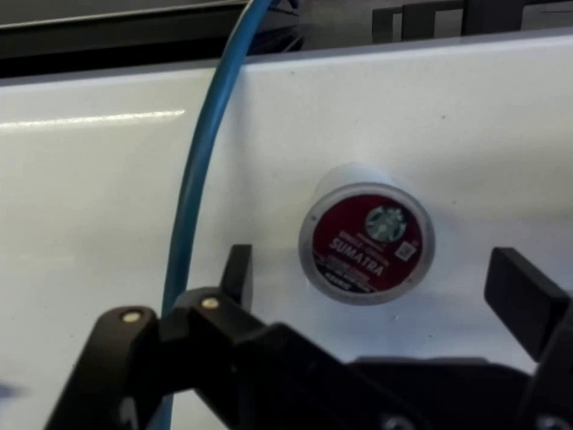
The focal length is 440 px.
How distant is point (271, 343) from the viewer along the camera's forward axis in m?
0.091

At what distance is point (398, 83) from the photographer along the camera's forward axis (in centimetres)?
17.4

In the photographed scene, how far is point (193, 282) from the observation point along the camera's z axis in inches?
8.60

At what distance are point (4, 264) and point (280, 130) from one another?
158 mm

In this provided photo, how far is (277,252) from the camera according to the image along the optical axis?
207 millimetres

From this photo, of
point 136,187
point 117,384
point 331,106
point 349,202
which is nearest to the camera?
point 117,384

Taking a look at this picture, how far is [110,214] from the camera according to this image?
20.7 cm

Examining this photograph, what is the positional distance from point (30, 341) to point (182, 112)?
0.522 feet

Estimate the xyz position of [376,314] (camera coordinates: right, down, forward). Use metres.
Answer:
(0.045, 0.050, 0.218)

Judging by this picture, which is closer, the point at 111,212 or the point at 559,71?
the point at 559,71

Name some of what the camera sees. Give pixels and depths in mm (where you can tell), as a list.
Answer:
- blue-green cable [193, 174]
- dark red lid [368, 244]: 158 mm

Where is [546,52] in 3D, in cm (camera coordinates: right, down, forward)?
(9.8, -6.1, 16.6)

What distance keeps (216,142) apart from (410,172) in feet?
0.276

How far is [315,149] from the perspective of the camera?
18.7cm

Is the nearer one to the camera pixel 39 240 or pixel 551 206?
pixel 551 206

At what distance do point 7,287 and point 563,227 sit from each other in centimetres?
27.1

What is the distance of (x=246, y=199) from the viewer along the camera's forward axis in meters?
0.198

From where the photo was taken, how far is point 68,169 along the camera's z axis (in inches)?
7.85
